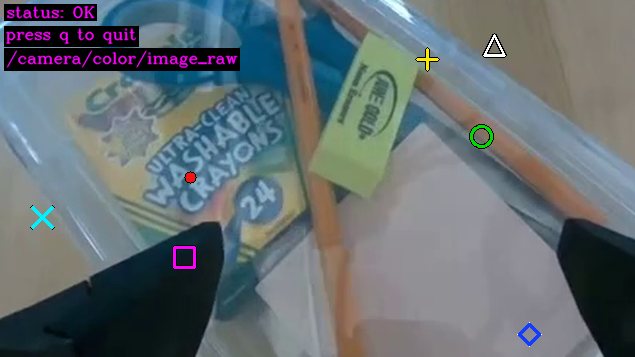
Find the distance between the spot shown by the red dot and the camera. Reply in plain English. The depth of the spot shown by the red dot is 171 mm.
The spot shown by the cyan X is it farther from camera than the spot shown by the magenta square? yes
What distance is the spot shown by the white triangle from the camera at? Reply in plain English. The picture puts the spot shown by the white triangle at a depth of 172 mm.
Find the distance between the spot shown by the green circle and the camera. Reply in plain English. The spot shown by the green circle sits 161 mm from the camera.
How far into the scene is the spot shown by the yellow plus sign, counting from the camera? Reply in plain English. The range from the camera to the spot shown by the yellow plus sign is 175 mm.
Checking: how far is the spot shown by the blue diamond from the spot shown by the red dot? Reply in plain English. The spot shown by the blue diamond and the spot shown by the red dot are 124 mm apart.
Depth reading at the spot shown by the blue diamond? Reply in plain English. The range from the camera to the spot shown by the blue diamond is 140 mm.
